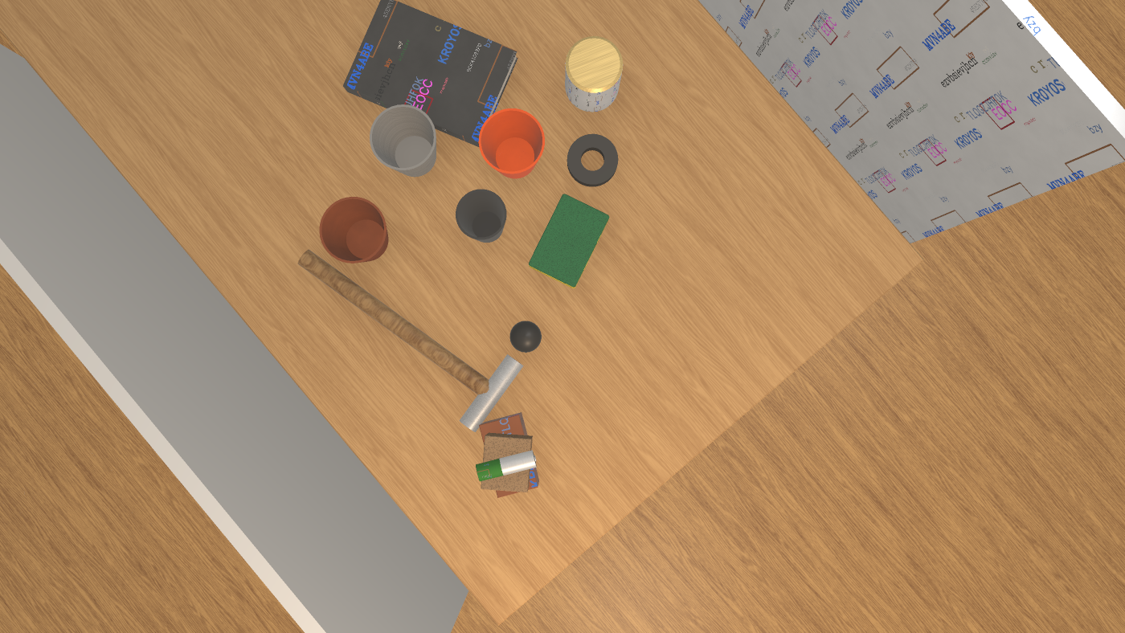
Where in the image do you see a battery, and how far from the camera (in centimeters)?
(505, 465), 129.8 centimeters

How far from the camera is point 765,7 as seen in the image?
1.654m

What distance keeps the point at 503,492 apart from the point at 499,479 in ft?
0.248

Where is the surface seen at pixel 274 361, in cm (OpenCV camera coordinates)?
(-58.7, 9.2, 223.3)

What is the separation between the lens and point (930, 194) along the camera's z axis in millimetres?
1633

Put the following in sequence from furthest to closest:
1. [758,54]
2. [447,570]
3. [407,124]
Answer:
[447,570], [758,54], [407,124]

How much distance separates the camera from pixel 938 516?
2.271 m

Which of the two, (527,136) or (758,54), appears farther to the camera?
(758,54)

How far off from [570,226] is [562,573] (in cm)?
102.6

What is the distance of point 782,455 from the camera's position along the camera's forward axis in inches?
89.67

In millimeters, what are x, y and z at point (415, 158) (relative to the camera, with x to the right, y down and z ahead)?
(-202, -217, 1504)

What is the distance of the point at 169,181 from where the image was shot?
1505 mm

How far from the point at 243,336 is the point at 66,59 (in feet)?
2.498

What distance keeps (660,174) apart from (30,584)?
5.333 feet

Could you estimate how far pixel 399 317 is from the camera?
1.475 metres

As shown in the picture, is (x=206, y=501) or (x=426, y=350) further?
(x=426, y=350)

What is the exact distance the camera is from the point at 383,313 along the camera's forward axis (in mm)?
1470

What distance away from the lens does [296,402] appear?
6.993 ft
